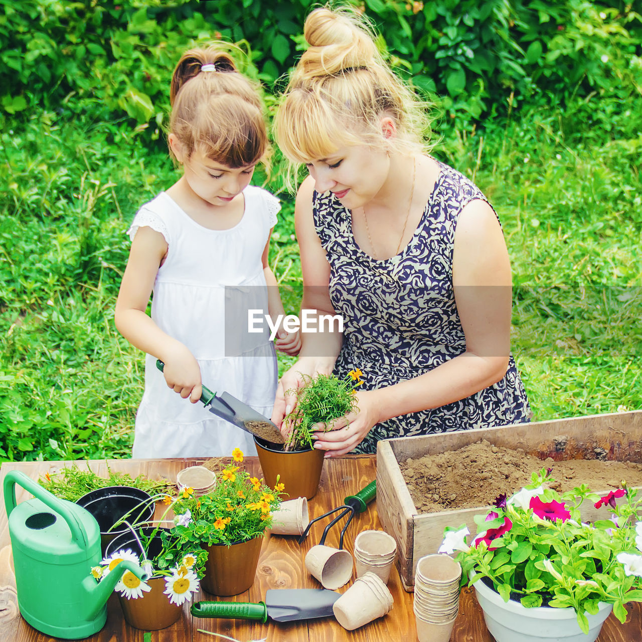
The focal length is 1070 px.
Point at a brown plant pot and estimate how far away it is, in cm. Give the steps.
Position in the image: (291, 468)
Endpoints: (256, 449), (318, 482)
Size in pixels = √((318 - 256)² + (482 - 449)²) = 70 px
Actual size ≈ 12.8 cm
Distance from the camera = focal length × actual size / size in pixels = 1070 × 12.8 / 70 = 195.7 cm
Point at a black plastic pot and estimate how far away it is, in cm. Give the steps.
Position in the image: (117, 509)
Endpoints: (79, 505), (155, 504)
Size in pixels = √((155 - 79)² + (505 - 504)²) = 76 px
Actual size ≈ 12.7 cm
Distance from the camera = focal length × actual size / size in pixels = 1070 × 12.7 / 76 = 178.8 cm
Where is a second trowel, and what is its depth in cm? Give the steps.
Position in the image: (273, 605)
Endpoints: (191, 612), (340, 596)
Size in pixels = √((340 - 191)² + (612 - 596)²) = 150 px
Actual size ≈ 24.2 cm
Distance from the camera = focal length × actual size / size in pixels = 1070 × 24.2 / 150 = 172.6 cm
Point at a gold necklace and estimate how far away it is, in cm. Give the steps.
Position in the image: (404, 222)
Endpoints: (373, 257), (415, 158)
Size in pixels = √((415 - 373)² + (257 - 158)²) = 108 px
Actual size ≈ 23.1 cm
Distance from the camera = focal length × actual size / size in pixels = 1070 × 23.1 / 108 = 228.9 cm
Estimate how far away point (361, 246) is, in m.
2.359
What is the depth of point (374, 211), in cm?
233.1
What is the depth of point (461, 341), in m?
2.362
